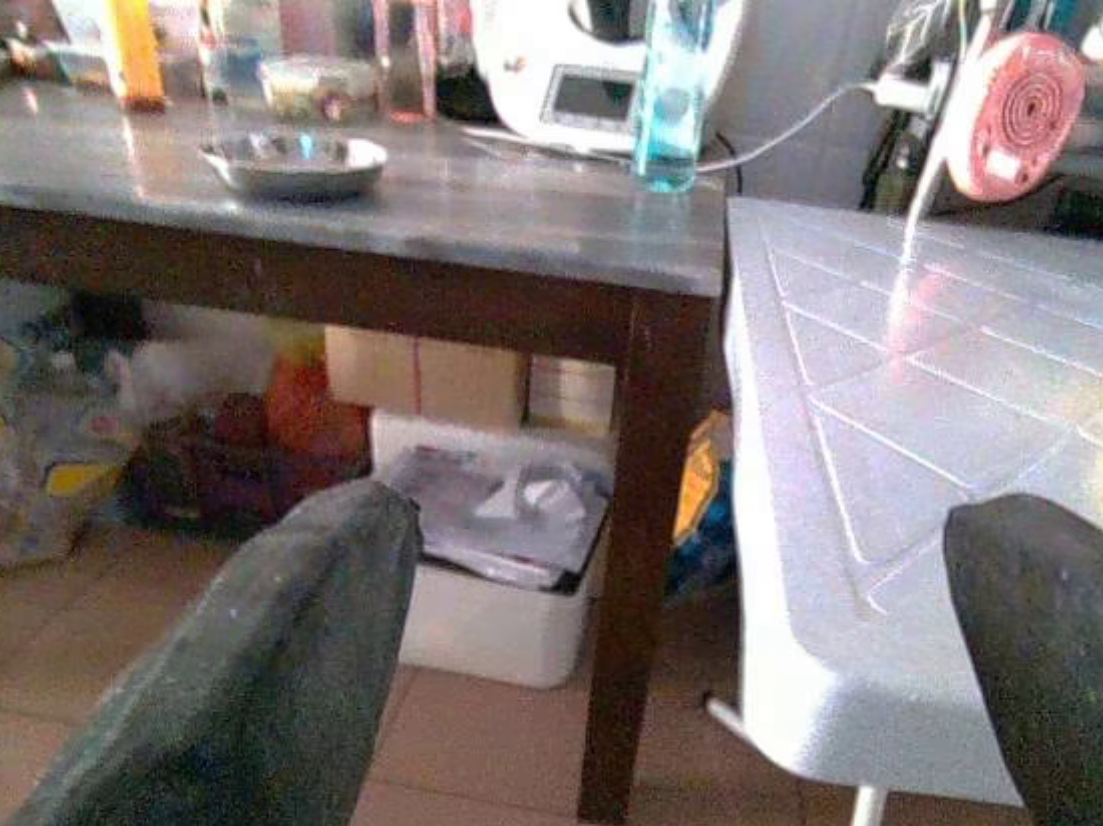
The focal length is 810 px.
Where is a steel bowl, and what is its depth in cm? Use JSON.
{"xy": [255, 171], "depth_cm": 63.0}
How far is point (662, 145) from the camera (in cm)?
81.6
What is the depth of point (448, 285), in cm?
64.2
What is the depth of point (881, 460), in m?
0.344
